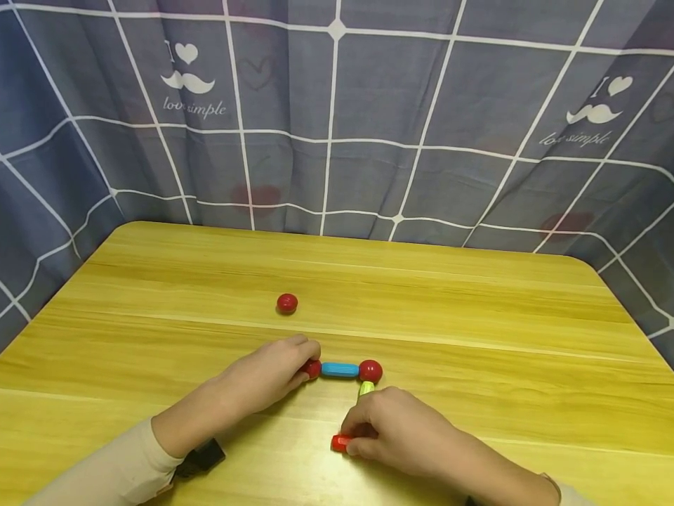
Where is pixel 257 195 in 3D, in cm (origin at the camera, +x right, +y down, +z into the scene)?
(-15.8, -12.8, 63.7)

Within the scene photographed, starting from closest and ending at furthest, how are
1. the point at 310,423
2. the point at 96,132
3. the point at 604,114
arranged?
the point at 310,423
the point at 604,114
the point at 96,132

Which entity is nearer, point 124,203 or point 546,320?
point 546,320

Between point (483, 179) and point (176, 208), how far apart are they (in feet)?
2.024

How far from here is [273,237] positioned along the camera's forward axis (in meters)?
0.675

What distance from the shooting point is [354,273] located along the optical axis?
622mm

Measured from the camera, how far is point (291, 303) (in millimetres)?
531

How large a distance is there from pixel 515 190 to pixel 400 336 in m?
0.359

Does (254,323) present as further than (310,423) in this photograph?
Yes

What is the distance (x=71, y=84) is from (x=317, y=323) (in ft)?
1.921

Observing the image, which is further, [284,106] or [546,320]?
[546,320]

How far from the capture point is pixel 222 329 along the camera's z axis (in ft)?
1.656

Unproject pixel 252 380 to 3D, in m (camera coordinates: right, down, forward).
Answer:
(-0.091, 0.150, 0.341)

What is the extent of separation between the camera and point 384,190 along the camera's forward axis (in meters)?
0.623

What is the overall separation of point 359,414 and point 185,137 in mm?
551

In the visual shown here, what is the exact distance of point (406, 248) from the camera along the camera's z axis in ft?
2.285

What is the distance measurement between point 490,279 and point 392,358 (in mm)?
292

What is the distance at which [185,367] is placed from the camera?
452 millimetres

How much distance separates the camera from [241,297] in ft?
1.809

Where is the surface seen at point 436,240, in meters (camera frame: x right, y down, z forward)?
(0.214, -0.029, 0.712)

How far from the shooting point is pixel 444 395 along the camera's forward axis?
1.514ft

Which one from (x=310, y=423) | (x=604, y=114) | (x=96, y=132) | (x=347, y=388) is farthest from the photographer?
(x=96, y=132)

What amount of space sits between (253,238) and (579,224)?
2.123 feet
